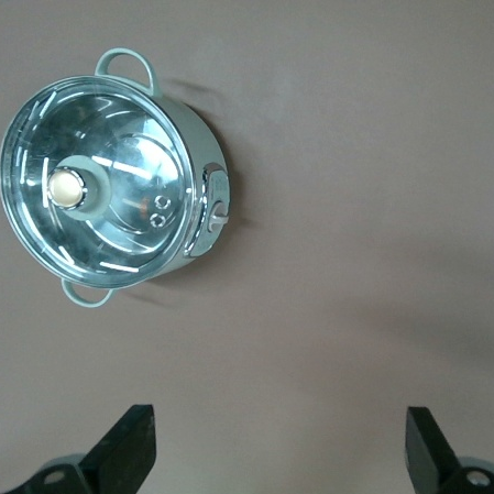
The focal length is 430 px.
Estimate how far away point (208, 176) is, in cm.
50.0
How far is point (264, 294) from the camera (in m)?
0.64
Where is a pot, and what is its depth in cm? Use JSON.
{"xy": [121, 217], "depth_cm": 57.2}
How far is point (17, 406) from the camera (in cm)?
73.4
